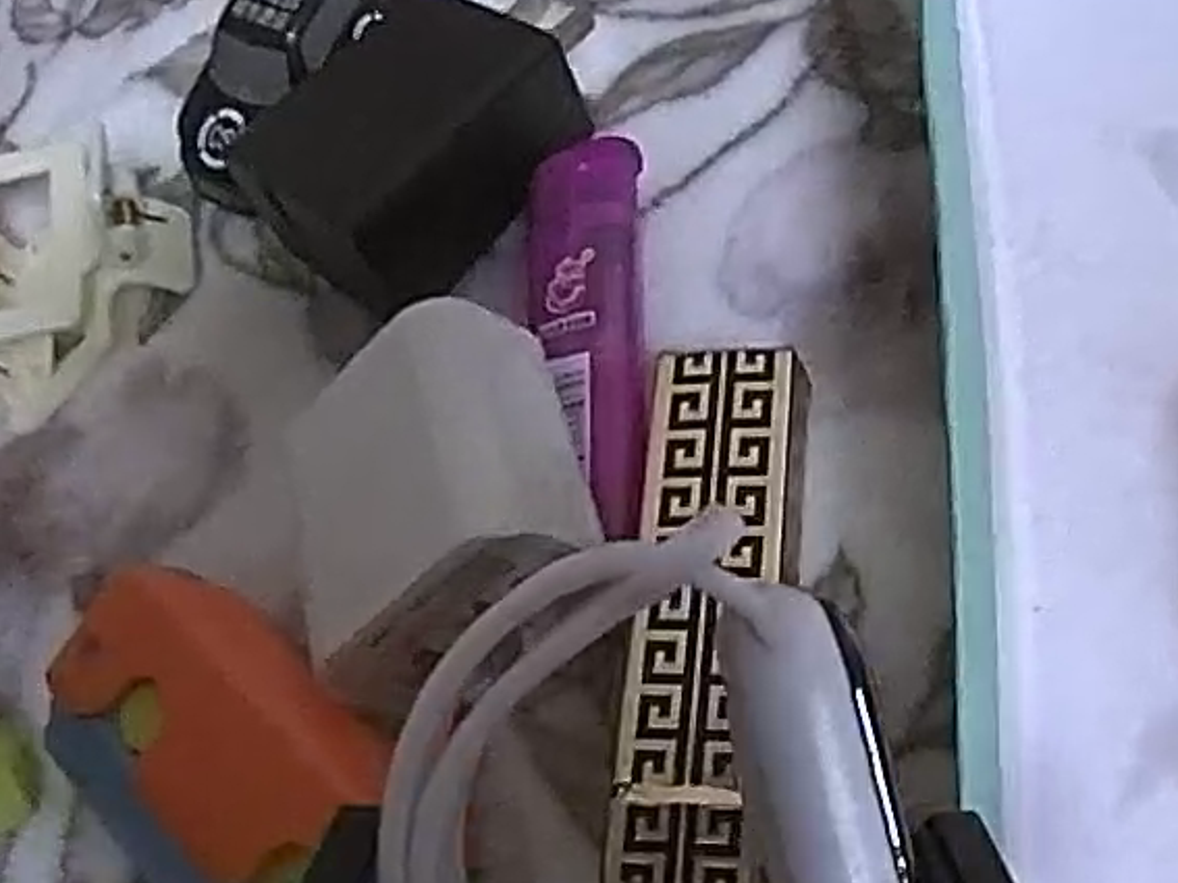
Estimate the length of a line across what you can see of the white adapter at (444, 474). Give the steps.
Physical size: about 4.6 cm
Opposite edges: (306, 597), (552, 380)
Size in pixels = sqrt((552 - 306)^2 + (597 - 380)^2) = 328 px
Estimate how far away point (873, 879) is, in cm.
11.1
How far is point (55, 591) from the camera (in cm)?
21.8
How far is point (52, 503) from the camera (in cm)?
22.6
